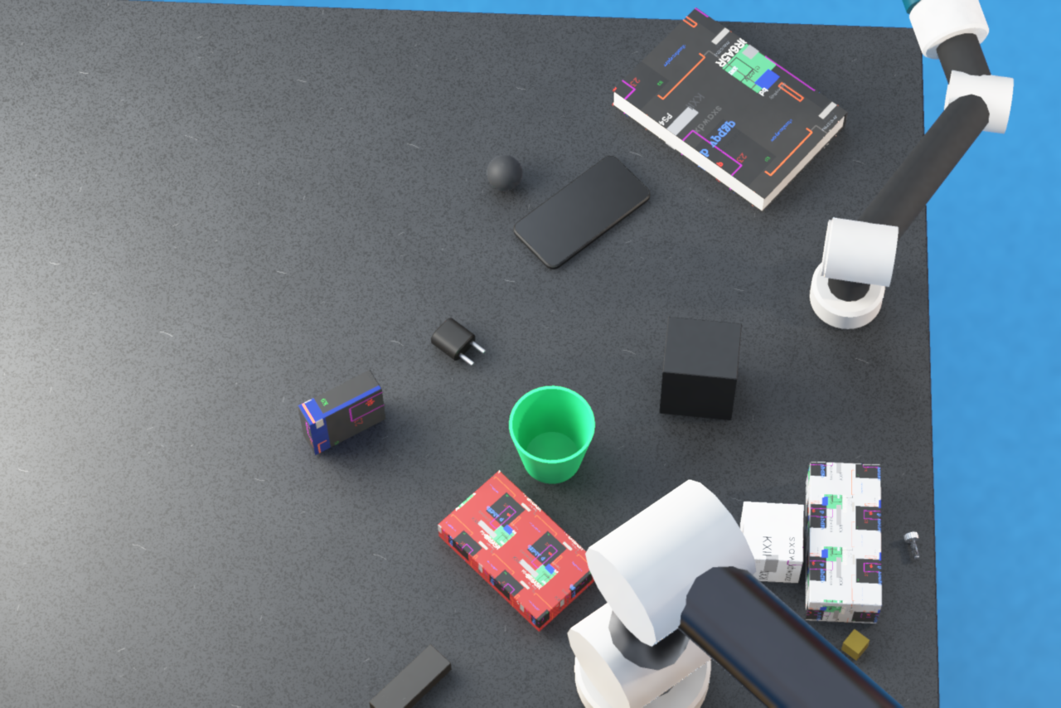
Q: From the camera, how far is the cup at (551, 432)?
1: 5 ft
2: 17 ft
3: 31 ft
4: 9 ft
A: 4
Q: From the camera, how far is the cube at (855, 644)?
1: 15 ft
2: 9 ft
A: 2
Q: From the camera, how far is the surface at (396, 249)?
1: 9 ft
2: 6 ft
3: 4 ft
4: 2 ft
A: 1
Q: From the camera, how far is the phone at (581, 212)?
1: 6 ft
2: 15 ft
3: 24 ft
4: 9 ft
A: 4
Q: From the camera, how far is the box at (341, 412)?
1: 15 ft
2: 9 ft
3: 5 ft
A: 2
Q: From the camera, how far is the surface at (847, 393)?
1: 4 ft
2: 9 ft
A: 2
Q: depth from camera for the surface at (961, 68)
1: 17 ft
2: 9 ft
A: 2
